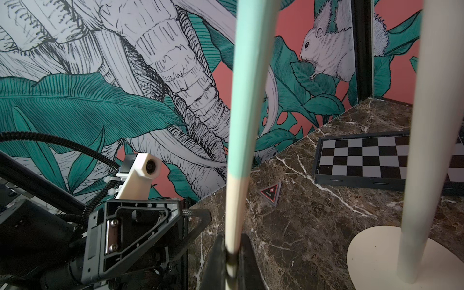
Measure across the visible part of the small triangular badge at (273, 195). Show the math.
Actual span ≈ 4.6 cm
Edges: (269, 186), (276, 202)
Span in pixels = √((276 − 269)² + (202 − 186)²) = 17 px
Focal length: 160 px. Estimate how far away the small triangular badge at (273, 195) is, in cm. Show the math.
Distance = focal length × actual span / span in pixels = 160 × 4.6 / 17 = 43.3 cm
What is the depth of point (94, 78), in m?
0.391
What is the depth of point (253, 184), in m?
0.510
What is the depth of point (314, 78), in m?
0.512
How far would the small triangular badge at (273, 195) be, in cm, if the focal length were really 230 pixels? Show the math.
Distance = focal length × actual span / span in pixels = 230 × 4.6 / 17 = 62.2 cm
